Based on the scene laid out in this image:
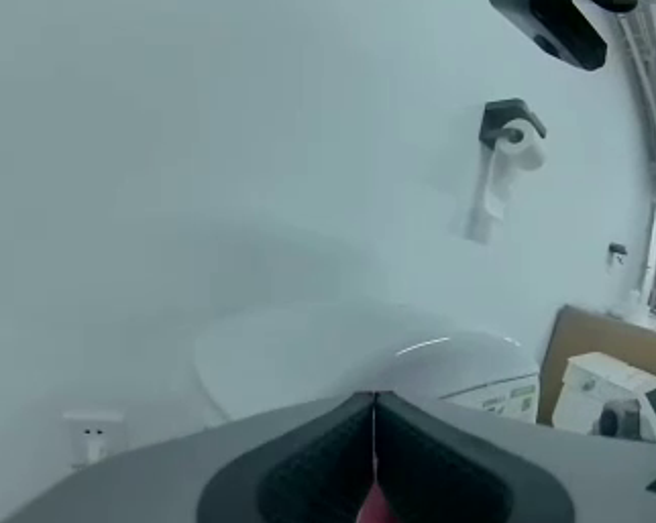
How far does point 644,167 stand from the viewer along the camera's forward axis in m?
2.05

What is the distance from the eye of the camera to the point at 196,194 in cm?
37.5

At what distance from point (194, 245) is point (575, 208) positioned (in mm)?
1366

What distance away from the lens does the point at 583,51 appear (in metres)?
0.15

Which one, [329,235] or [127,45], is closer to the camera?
[127,45]

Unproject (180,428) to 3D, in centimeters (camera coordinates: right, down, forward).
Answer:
(-22.1, 24.6, 41.6)

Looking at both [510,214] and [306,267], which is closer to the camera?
[306,267]

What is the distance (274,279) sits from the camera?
1.482 feet

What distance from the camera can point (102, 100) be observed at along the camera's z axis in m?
0.30

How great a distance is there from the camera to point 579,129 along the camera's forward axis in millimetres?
956

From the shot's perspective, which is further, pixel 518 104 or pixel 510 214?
pixel 510 214

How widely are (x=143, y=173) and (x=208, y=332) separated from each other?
0.721 ft

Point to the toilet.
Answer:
(333, 340)

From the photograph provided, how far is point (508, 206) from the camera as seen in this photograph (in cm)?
73.5

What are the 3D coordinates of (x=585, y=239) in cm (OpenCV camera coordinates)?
(120.7, -9.3, 116.0)

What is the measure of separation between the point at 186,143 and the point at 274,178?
12.3 cm

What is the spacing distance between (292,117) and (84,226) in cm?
30.1

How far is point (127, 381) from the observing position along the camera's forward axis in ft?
1.22
